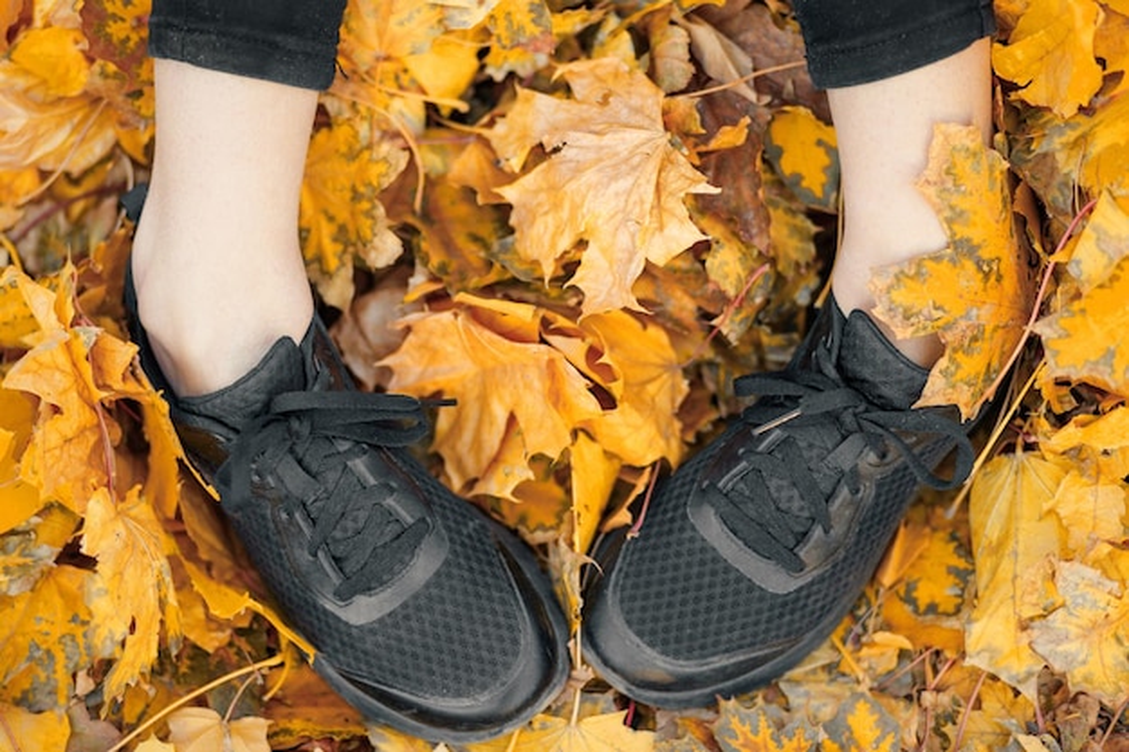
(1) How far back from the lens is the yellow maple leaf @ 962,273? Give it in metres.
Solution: 0.655 meters
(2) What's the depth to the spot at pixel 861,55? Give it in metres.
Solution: 0.629 meters
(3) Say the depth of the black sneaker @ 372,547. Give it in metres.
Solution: 0.704 meters
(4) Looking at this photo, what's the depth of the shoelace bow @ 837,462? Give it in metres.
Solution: 0.704 meters
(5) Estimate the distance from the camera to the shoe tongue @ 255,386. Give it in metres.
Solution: 0.672 meters
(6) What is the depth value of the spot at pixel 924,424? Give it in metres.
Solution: 0.685 meters
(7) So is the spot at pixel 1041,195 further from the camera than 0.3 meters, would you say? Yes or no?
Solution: yes
